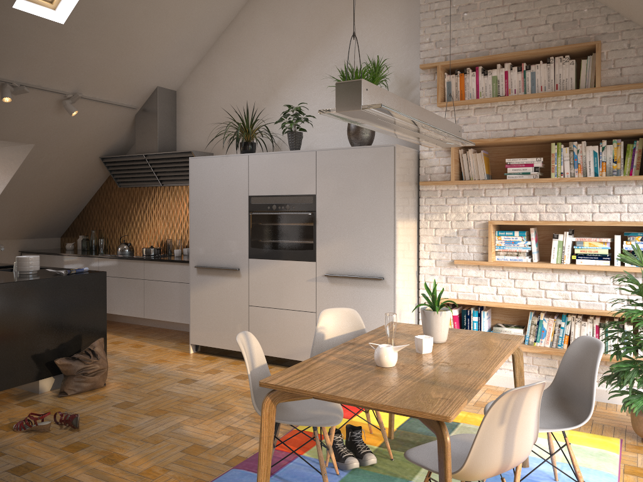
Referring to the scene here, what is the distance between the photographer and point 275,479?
2969 millimetres

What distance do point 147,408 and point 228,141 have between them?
2970 mm

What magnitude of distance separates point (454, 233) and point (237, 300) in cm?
214

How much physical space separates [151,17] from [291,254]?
2.84 metres

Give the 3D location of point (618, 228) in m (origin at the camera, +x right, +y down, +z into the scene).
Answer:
(2.37, 0.09, 4.44)

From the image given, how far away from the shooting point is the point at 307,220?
16.3 ft

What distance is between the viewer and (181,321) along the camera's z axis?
5974 millimetres

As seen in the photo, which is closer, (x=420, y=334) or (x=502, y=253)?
(x=420, y=334)

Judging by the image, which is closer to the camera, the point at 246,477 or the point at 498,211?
the point at 246,477

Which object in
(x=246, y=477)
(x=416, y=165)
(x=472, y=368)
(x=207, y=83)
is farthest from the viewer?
(x=207, y=83)

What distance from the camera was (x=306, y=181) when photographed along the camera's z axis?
4.97m

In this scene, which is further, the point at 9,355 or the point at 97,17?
the point at 97,17

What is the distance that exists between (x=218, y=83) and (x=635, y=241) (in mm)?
4565

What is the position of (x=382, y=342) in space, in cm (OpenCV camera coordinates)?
(32, 66, 293)

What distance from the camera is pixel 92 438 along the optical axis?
3.55 metres

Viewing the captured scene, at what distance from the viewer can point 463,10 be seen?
476 centimetres

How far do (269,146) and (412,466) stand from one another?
386cm

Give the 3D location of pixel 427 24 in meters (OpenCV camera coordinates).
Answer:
(0.94, -1.71, 4.92)

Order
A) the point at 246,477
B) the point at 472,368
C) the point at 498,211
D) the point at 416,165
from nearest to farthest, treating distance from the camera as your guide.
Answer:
the point at 472,368 → the point at 246,477 → the point at 498,211 → the point at 416,165

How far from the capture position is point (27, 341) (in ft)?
14.1

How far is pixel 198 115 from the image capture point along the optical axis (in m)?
6.61

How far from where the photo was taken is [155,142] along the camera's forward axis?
258 inches

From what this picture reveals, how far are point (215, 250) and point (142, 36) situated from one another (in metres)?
2.36
